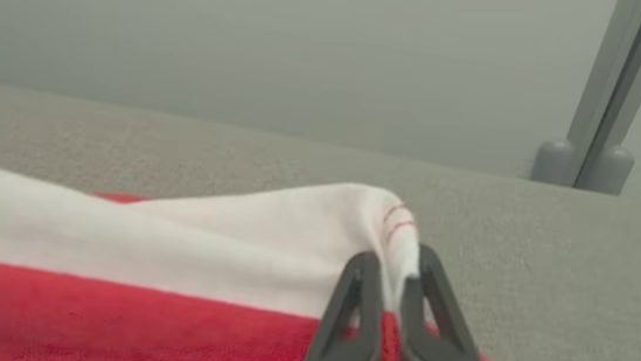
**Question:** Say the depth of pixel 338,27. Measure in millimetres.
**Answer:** 628 millimetres

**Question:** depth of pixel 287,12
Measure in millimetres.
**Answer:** 633 millimetres

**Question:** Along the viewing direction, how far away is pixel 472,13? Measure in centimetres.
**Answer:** 58.4 centimetres

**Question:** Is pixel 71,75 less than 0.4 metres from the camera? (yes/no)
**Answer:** no

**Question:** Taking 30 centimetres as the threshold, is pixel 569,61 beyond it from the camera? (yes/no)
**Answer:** yes

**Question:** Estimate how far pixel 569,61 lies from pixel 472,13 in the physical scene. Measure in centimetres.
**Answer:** 11.4 centimetres

